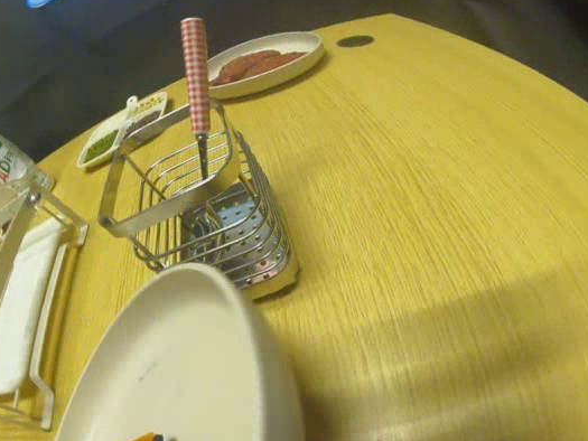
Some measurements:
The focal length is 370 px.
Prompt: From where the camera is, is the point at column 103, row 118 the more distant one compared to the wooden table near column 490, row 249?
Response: Yep.

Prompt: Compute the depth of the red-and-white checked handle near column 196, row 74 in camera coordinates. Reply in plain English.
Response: The distance from the camera to the red-and-white checked handle near column 196, row 74 comes out to 19.9 cm.

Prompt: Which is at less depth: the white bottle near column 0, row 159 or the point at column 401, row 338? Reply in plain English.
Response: Between the white bottle near column 0, row 159 and the point at column 401, row 338, the one more in the foreground is the point at column 401, row 338.

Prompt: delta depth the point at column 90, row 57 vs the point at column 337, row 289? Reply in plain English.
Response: Taking the point at column 337, row 289 as the reference, the point at column 90, row 57 is farther away by 43.6 cm.

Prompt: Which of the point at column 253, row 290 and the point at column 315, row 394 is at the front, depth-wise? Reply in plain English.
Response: Looking at the point at column 253, row 290 and the point at column 315, row 394, what sits nearer the lens is the point at column 315, row 394.

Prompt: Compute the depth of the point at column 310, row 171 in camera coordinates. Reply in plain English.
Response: The depth of the point at column 310, row 171 is 29.0 cm.

